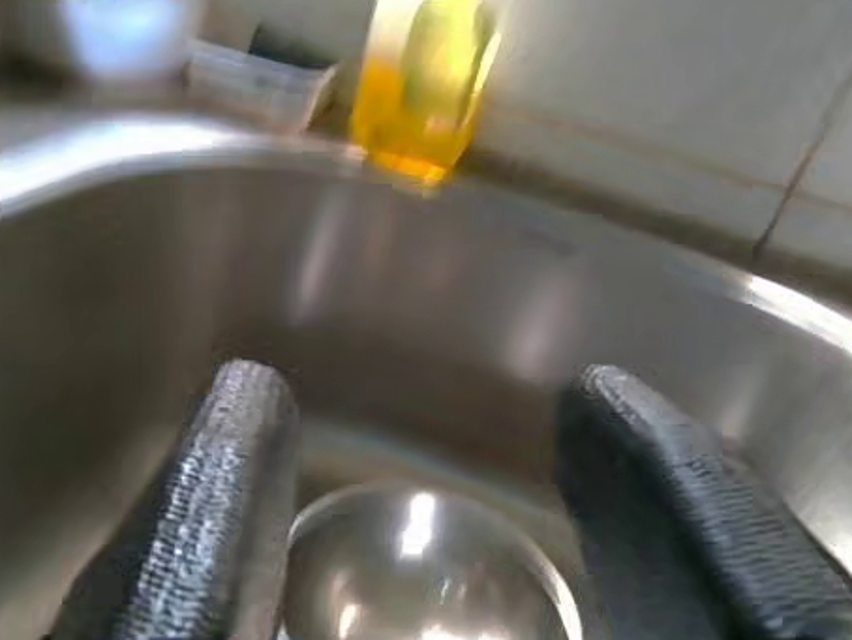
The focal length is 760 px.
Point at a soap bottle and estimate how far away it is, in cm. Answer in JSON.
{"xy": [434, 38], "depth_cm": 38.4}
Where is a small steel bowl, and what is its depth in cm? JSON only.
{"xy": [430, 639], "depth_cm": 36.1}
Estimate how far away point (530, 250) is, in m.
0.423
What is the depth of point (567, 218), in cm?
41.5
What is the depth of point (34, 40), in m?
0.415
